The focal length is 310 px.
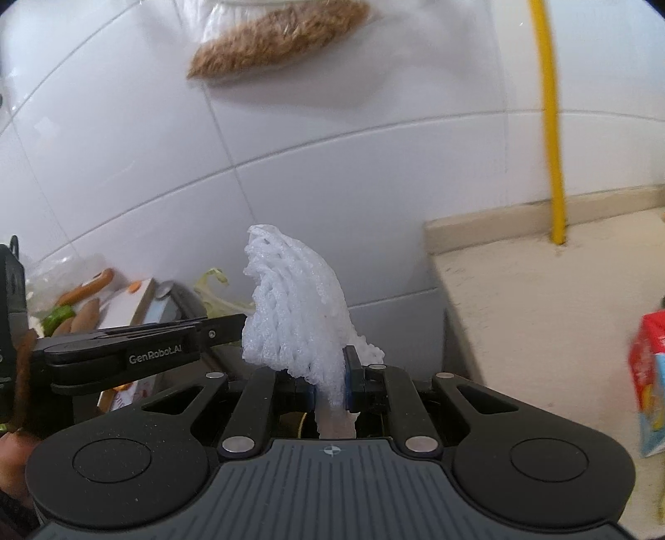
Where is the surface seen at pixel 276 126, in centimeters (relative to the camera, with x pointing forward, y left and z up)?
(29.8, 5.7, 16.5)

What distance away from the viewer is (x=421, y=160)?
1.060ft

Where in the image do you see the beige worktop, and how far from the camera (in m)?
(540, 299), 0.276 m

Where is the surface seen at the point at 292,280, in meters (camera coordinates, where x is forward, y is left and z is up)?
(0.120, 0.015, 0.001)

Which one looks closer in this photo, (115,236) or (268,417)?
(268,417)

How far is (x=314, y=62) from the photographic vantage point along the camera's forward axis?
0.255 meters

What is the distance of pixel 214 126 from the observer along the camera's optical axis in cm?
29.3

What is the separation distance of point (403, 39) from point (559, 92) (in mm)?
209

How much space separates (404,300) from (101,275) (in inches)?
18.54

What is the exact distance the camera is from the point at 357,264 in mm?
413

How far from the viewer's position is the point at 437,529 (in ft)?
0.111

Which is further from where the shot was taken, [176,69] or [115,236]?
[115,236]

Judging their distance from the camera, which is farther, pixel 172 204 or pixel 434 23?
pixel 172 204

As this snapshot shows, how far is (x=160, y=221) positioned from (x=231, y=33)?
25.4 centimetres

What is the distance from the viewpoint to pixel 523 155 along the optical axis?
30.9 centimetres

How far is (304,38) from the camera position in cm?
20.8

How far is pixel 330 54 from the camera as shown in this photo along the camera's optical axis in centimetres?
25.0
